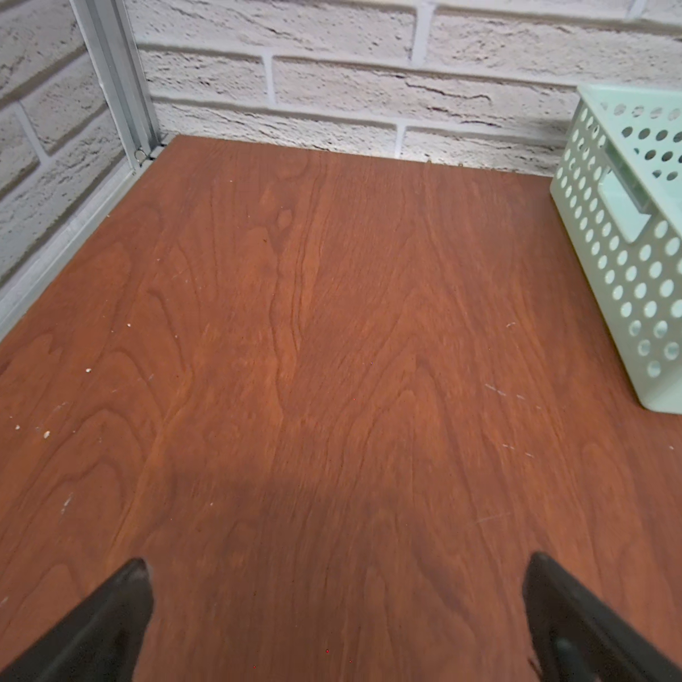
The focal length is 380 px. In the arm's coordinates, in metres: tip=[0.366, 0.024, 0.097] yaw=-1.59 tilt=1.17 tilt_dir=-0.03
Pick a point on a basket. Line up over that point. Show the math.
Basket: pixel (659, 283)
Where the gripper would land: (336, 617)
Gap right in the picture ~ 0.179 m
Gap up in the picture ~ 0.141 m
Picture right, in the arm's axes = (cos(yaw), sin(yaw)) = (cos(-1.59), sin(-1.59)) = (-0.019, -1.000)
Picture up, in the arm's axes = (-sin(yaw), cos(yaw)) = (1.000, -0.019)
Move = gap right * picture right + gap up * picture up = 0.179 * (-0.019, -1.000) + 0.141 * (1.000, -0.019) = (0.138, -0.182) m
Goal = tip + move = (0.366, 0.024) + (0.138, -0.182) = (0.504, -0.158) m
Distance to move = sqrt(0.138**2 + (-0.182)**2) = 0.228 m
Lined up before moving (within 0.02 m)? 0.228 >= 0.02, so no
